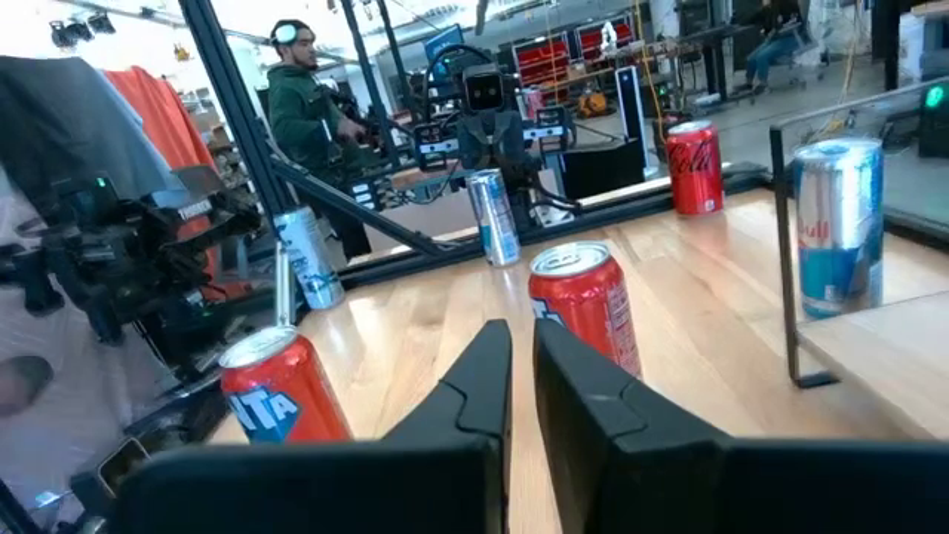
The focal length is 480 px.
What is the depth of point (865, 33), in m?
2.979
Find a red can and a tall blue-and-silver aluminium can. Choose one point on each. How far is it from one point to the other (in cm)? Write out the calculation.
Red can: pixel (275, 384), depth ≈ 31.2 cm
Tall blue-and-silver aluminium can: pixel (838, 163), depth ≈ 28.4 cm
Difference in the image plane ≈ 37.3 cm
Depth difference = 31.2 - 28.4 = 2.8 cm
Distance = sqrt(difference in the image plane^2 + depth difference^2) = sqrt(37.3^2 + 2.8^2) = 37.4 cm
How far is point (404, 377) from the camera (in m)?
0.480
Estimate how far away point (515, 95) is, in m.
0.606
